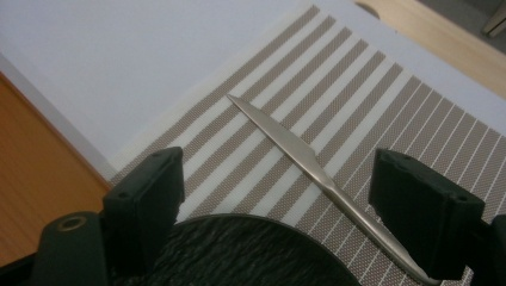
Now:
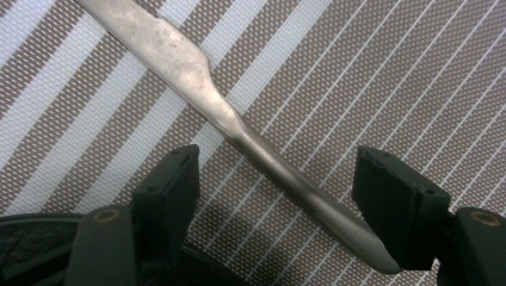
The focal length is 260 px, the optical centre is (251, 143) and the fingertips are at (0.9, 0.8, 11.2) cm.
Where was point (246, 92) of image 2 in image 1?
[333, 167]
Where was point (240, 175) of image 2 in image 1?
[330, 213]
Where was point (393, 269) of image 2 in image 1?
[434, 281]
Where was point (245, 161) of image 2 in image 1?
[333, 205]
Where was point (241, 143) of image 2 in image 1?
[330, 194]
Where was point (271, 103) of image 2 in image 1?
[347, 172]
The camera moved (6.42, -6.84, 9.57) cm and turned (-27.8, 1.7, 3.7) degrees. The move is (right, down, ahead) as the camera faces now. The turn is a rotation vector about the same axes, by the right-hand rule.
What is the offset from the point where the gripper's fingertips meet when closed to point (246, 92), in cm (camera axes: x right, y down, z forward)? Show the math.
In image 1: (333, 167)
Lens distortion: small
Without the rotation = (333, 167) rotated by (27.8, -1.7, -3.7) degrees = (328, 30)
Parallax in x = 328 - 246 = 82 px
Pixels from centre = 328 - 251 = 77 px
Depth = (focal length * move right - pixels from centre * move ahead) / parallax = (260 * 6.42 - 77 * 9.57) / 82 = (1669.2 - 736.89) / 82 = 932.31 / 82 = 11.4 cm
Right of the camera = (x - centre x) * depth / focal length = (246 - 251) * 11.4 / 260 = -0.2 cm
Down from the camera = (y - centre y) * depth / focal length = (92 - 143) * 11.4 / 260 = -2.2 cm
From the fingertips = (right, down, depth) - fingertips = (-0.2, -2.2, 11.4) - (0.9, 0.8, 11.2) = (-1.1, -3.0, 0.2) cm
Between the fingers? no
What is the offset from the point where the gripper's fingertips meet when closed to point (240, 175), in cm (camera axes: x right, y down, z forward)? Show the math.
In image 1: (330, 213)
Lens distortion: small
Without the rotation = (330, 213) rotated by (27.8, -1.7, -3.7) degrees = (321, 79)
Parallax in y = 79 - 175 = -96 px
Pixels from centre = 79 - 143 = -64 px
Depth = (focal length * move down - pixels from centre * move ahead) / parallax = (260 * (-6.84) - (-64) * 9.57) / (-96) = (-1778.4 - (-612.48)) / (-96) = -1165.92 / (-96) = 12.1 cm
Right of the camera = (x - centre x) * depth / focal length = (240 - 251) * 12.1 / 260 = -0.5 cm
Down from the camera = (y - centre y) * depth / focal length = (175 - 143) * 12.1 / 260 = 1.5 cm
From the fingertips = (right, down, depth) - fingertips = (-0.5, 1.5, 12.1) - (0.9, 0.8, 11.2) = (-1.4, 0.7, 0.9) cm
Between the fingers? maybe
